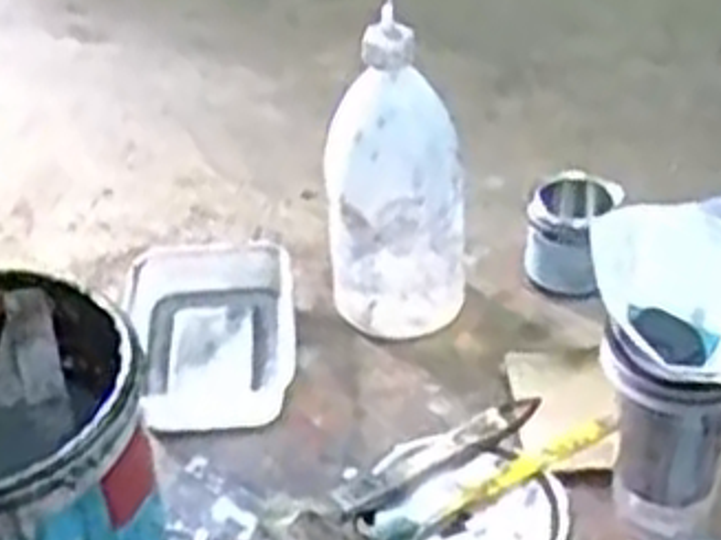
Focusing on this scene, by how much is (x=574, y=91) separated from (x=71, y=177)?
43.8 centimetres

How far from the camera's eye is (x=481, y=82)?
119.7cm

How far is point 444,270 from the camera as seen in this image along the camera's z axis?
96.0 cm

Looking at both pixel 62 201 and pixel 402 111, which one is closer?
pixel 402 111

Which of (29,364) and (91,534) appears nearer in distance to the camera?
(91,534)

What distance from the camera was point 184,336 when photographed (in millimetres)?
1010

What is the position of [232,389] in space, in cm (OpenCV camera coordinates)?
(-8.8, 8.2, 93.8)

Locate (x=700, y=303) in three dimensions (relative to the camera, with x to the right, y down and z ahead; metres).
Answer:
(0.197, 0.019, 0.794)

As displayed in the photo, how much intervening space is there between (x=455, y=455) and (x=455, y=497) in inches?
0.94

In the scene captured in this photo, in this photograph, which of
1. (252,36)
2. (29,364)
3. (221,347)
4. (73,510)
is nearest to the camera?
(73,510)

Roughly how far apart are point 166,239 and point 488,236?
25.9 centimetres

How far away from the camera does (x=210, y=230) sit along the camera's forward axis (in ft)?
3.63

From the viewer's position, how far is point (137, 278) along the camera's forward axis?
102.3 cm

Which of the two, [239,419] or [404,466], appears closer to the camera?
[404,466]

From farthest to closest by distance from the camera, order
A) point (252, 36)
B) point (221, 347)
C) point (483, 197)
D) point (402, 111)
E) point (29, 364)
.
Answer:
point (252, 36), point (483, 197), point (221, 347), point (402, 111), point (29, 364)

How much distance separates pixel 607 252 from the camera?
30.84 inches

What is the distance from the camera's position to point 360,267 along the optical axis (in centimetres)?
96.2

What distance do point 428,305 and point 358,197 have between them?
0.10 meters

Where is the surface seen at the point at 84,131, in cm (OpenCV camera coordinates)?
(-24.8, -12.5, 122.7)

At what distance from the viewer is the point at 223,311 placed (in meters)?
1.02

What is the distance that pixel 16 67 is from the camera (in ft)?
4.26

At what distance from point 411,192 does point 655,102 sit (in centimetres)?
36.2

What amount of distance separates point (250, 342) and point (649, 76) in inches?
17.58
